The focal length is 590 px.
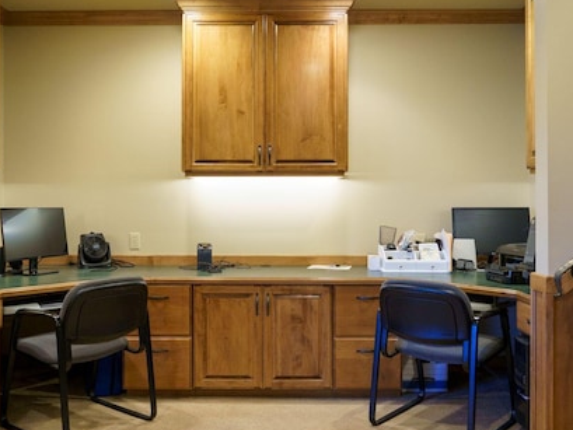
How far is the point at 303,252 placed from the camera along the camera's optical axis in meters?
4.08

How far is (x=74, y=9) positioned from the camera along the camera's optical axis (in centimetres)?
394

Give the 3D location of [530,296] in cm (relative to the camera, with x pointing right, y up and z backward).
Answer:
(108, -36, -266)

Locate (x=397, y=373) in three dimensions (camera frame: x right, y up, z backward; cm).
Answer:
(65, -93, -345)

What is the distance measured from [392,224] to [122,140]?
1.95 m

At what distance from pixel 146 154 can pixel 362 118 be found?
150cm

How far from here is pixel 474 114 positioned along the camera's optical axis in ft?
13.4

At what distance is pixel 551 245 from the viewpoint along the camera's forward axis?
240 centimetres

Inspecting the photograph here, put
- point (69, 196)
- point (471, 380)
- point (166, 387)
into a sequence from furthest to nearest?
1. point (69, 196)
2. point (166, 387)
3. point (471, 380)

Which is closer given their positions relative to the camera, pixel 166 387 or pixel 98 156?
pixel 166 387

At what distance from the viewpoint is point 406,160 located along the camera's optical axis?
408cm

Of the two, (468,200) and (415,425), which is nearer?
(415,425)

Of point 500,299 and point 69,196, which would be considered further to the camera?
point 69,196

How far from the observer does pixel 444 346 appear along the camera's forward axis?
289 centimetres

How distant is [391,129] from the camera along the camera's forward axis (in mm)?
4075

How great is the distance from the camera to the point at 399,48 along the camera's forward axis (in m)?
4.08

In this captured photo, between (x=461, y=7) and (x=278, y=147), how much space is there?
1562mm

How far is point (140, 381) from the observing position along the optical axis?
3.41 m

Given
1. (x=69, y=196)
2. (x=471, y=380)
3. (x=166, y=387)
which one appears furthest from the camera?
(x=69, y=196)

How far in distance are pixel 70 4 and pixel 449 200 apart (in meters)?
2.84

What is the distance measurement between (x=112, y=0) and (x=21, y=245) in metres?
1.67

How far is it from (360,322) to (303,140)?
1.19 metres

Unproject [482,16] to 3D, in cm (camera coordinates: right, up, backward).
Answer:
(131, 133, -406)
